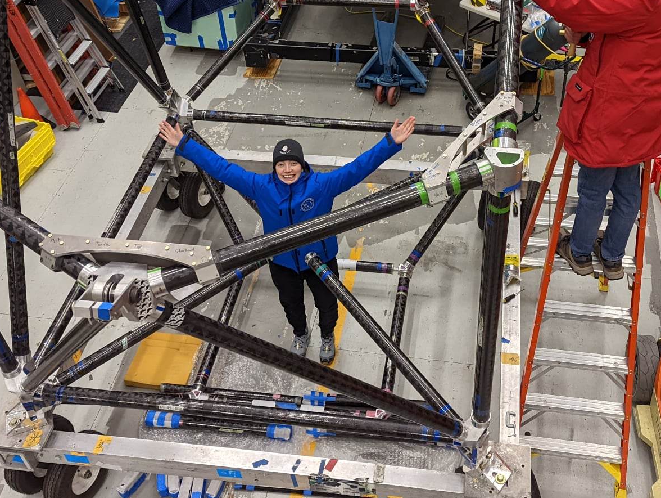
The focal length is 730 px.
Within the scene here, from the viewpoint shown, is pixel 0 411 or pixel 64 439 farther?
pixel 0 411

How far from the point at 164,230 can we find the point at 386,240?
5.94 feet

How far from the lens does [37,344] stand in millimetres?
5365

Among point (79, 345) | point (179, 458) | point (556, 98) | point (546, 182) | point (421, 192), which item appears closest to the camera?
point (421, 192)

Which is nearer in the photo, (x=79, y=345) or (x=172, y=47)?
(x=79, y=345)

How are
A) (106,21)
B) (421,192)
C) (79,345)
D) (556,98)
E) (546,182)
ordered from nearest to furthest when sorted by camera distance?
(421,192) → (79,345) → (546,182) → (556,98) → (106,21)

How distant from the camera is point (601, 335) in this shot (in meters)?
5.00

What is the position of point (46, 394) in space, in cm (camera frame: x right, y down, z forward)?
(-143, 73, 391)

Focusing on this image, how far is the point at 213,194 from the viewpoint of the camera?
528 cm

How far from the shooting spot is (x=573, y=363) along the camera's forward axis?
4.07 m

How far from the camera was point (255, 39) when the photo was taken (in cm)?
727

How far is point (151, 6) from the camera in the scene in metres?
8.73

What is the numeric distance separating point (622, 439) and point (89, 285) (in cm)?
314

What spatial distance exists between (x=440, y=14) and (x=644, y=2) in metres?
5.57

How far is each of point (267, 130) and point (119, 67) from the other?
2.21m

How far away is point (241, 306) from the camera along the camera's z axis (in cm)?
543

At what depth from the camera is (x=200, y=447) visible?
3715mm

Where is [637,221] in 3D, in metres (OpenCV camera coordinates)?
(1.96, -0.17, 4.53)

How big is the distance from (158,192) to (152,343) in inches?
41.0

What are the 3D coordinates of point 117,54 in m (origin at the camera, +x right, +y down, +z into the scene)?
(-1.32, -1.21, 4.57)

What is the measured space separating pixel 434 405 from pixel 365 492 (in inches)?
21.2

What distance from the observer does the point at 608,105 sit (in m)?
3.18

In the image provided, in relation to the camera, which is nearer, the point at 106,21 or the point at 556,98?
the point at 556,98
